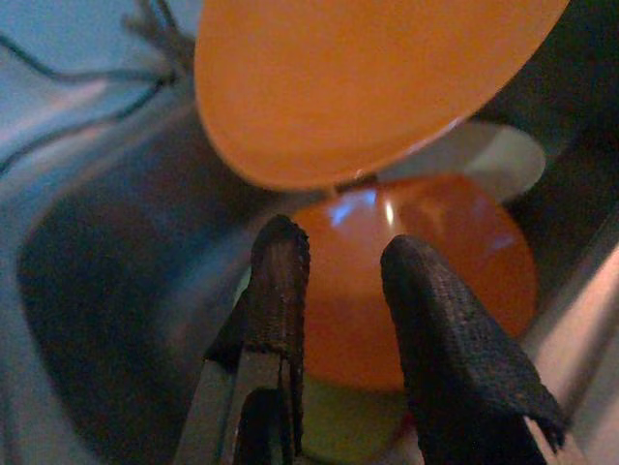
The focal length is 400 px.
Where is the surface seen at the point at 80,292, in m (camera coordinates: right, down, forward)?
(-0.180, 0.042, 0.300)

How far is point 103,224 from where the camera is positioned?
34.4 centimetres

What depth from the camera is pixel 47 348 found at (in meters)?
0.20

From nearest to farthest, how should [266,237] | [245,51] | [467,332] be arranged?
[467,332]
[266,237]
[245,51]

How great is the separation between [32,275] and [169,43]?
23.7cm

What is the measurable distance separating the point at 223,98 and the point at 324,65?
0.06m

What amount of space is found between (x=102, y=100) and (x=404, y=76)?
36.0 centimetres

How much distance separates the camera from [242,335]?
0.216 feet

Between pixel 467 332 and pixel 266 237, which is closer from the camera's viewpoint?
pixel 467 332

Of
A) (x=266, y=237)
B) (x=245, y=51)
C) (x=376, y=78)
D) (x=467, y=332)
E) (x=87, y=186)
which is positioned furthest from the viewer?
(x=87, y=186)

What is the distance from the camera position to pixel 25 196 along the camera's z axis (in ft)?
1.08

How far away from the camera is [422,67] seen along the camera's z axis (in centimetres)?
16.8

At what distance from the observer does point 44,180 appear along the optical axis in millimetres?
340

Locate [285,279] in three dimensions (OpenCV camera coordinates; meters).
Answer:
(-0.005, 0.009, 0.079)

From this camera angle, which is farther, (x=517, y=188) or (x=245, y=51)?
(x=517, y=188)

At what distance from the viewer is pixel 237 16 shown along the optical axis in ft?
0.82

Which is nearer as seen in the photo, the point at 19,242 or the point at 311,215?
the point at 19,242

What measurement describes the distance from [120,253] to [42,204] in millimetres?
73

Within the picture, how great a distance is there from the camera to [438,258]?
0.09 metres

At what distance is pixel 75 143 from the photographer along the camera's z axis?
0.39m

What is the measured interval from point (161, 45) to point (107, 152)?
11.2 centimetres

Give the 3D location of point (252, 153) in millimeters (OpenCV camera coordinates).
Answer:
(-31, -43, 199)
